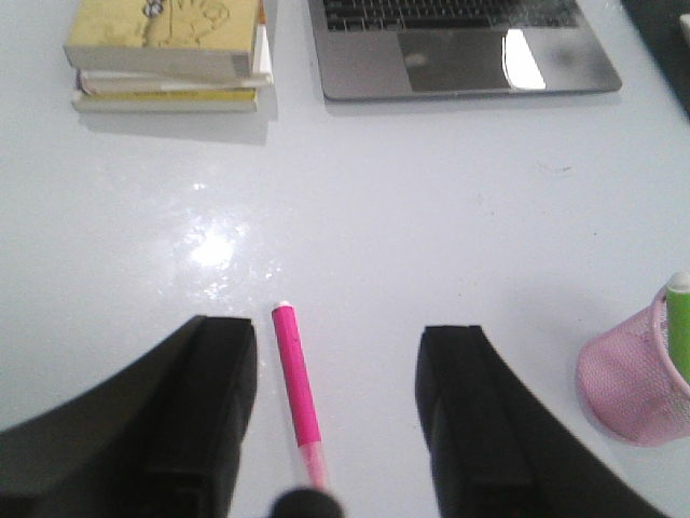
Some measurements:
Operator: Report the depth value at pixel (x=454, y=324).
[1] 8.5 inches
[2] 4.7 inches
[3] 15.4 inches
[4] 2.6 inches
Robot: 3
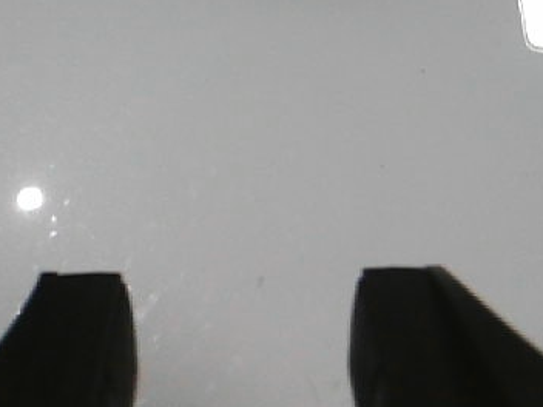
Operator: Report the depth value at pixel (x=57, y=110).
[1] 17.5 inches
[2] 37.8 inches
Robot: 1
